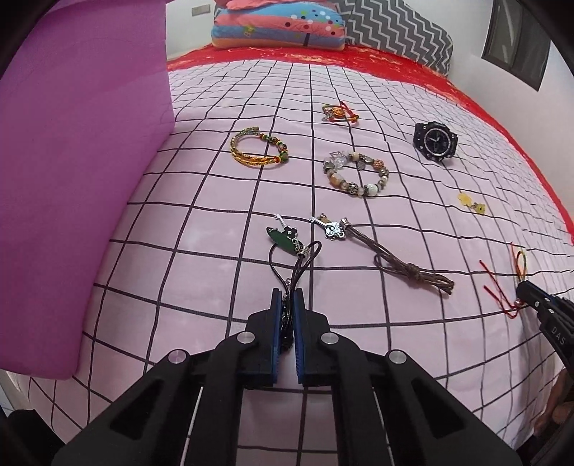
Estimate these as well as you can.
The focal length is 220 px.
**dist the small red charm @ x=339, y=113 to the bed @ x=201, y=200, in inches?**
~8.5 inches

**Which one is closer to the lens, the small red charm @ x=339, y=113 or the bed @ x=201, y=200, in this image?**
the bed

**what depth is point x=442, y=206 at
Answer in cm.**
~18.1 centimetres

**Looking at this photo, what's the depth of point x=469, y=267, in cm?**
~14.1 centimetres

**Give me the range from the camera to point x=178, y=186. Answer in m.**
~0.168 metres

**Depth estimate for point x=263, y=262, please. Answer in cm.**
~13.8 centimetres

